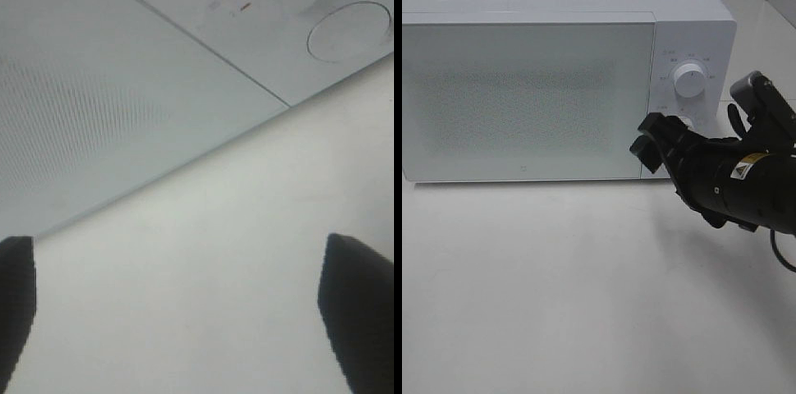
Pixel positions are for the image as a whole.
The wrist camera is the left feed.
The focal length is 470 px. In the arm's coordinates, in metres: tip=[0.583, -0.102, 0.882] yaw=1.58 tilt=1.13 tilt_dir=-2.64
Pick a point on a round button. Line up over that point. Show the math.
Round button: at (348, 29)
Going straight down, the gripper lands at: (387, 338)
Offset right in the picture ≈ 0.036 m (measured in the arm's xy plane; from this camera angle, the point appears left of the landing spot)
Offset up in the picture ≈ 0.107 m
Picture right, in the arm's axes = (cos(yaw), sin(yaw)) = (cos(1.58), sin(1.58)) = (-0.009, 1.000)
Picture up, in the arm's axes = (-sin(yaw), cos(yaw)) = (-1.000, -0.009)
Move = offset right × picture right + offset up × picture up = 0.036 × (-0.009, 1.000) + 0.107 × (-1.000, -0.009) = (-0.107, 0.035) m
Goal = tip + move = (0.583, -0.102) + (-0.107, 0.035) = (0.476, -0.067) m
Distance to move = √((-0.107)² + 0.035²) = 0.113 m
Lined up to begin with (within 0.02 m)? 0.113 ≥ 0.02, so no
